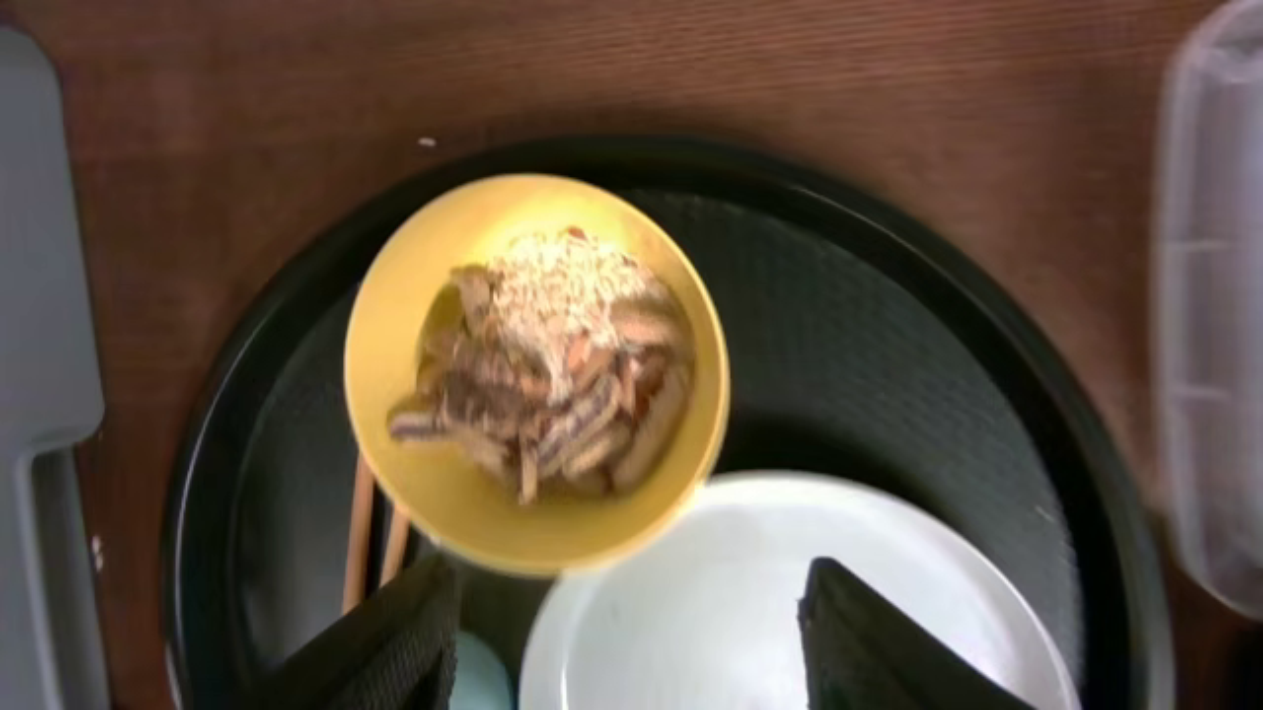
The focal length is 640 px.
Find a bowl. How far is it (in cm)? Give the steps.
Position in the image: (563, 533)
Edges: (391, 239), (681, 510)
Size in the image = sqrt((681 - 391)^2 + (510 - 239)^2) = 397 px
Real size: about 12.2 cm
Distance = focal length * real size / size in the image = 640 * 12.2 / 397 = 19.7 cm
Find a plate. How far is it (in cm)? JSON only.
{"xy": [664, 632], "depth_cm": 24.2}
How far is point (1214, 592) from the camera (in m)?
0.21
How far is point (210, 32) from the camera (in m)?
0.26
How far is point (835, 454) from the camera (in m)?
0.23
